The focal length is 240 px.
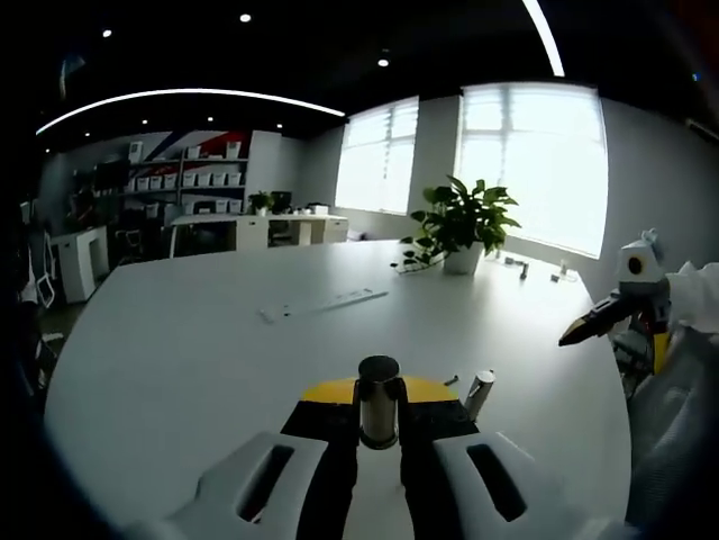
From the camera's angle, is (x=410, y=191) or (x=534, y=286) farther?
(x=410, y=191)

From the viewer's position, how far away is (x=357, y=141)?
12.438ft

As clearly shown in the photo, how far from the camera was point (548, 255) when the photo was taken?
187.2cm

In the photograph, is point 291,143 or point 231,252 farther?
point 291,143

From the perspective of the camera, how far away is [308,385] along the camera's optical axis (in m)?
0.248

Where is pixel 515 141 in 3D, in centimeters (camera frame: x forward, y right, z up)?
(195.3, 152.7, 145.2)

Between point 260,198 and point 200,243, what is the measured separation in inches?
76.08

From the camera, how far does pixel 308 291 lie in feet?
1.714

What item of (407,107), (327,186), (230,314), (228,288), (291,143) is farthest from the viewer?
(291,143)

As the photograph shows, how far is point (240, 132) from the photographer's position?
13.382 feet

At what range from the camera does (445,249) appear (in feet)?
2.510

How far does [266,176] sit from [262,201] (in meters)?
2.334

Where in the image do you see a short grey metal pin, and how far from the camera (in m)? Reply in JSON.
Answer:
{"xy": [380, 407], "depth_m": 0.105}

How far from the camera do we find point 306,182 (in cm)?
505.8

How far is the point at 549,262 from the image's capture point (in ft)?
6.140

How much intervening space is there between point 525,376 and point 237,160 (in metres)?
5.491

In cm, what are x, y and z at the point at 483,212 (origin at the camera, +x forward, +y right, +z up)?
(76.4, 38.8, 22.4)
